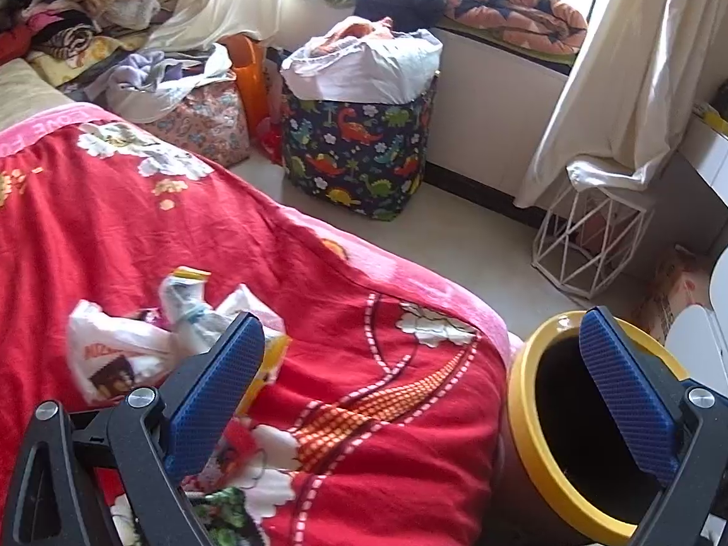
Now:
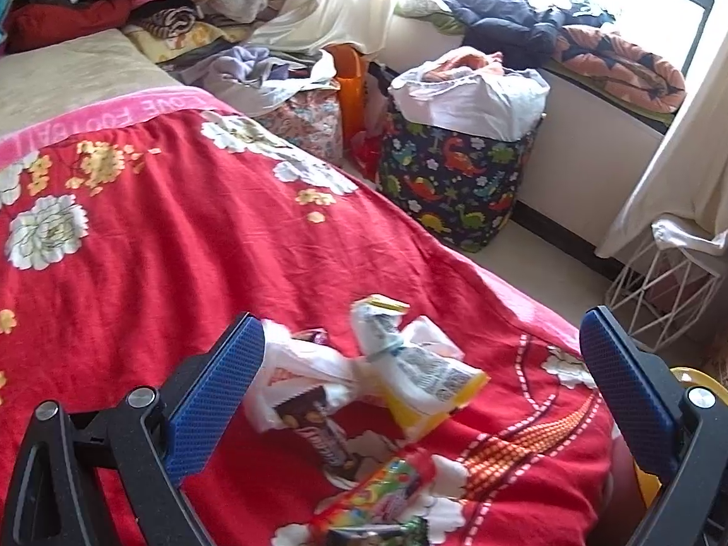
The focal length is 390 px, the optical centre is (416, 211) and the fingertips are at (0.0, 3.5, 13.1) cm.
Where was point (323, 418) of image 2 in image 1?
[130, 387]
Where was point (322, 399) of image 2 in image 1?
[128, 369]
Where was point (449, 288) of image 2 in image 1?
[287, 254]
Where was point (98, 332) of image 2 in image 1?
out of view
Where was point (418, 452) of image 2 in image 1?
[237, 422]
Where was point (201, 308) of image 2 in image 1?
[57, 303]
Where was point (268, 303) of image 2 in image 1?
[113, 291]
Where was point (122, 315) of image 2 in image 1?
[4, 321]
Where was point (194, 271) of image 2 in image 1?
[55, 271]
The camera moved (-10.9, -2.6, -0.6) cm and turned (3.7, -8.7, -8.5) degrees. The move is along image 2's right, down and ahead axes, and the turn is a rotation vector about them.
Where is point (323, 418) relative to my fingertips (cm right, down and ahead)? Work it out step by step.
In image 1: (130, 387)
Lens distortion: too large to triangulate
Depth ≈ 19.5 cm
Right of the camera ≈ -5.3 cm
Down from the camera ≈ 11.9 cm
Offset = (right, down, depth) − fingertips = (-5.3, 11.9, 19.5) − (0.0, 3.5, 13.1) = (-5.3, 8.4, 6.4) cm
If I closed now, would that point be between the fingertips? no
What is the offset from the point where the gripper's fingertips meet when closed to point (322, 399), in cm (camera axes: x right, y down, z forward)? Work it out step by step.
In image 1: (128, 369)
Lens distortion: too large to triangulate
Depth ≈ 20.1 cm
Right of the camera ≈ -5.4 cm
Down from the camera ≈ 10.9 cm
Offset = (right, down, depth) − fingertips = (-5.4, 10.9, 20.1) − (0.0, 3.5, 13.1) = (-5.4, 7.4, 7.0) cm
If I closed now, would that point be between the fingertips? no
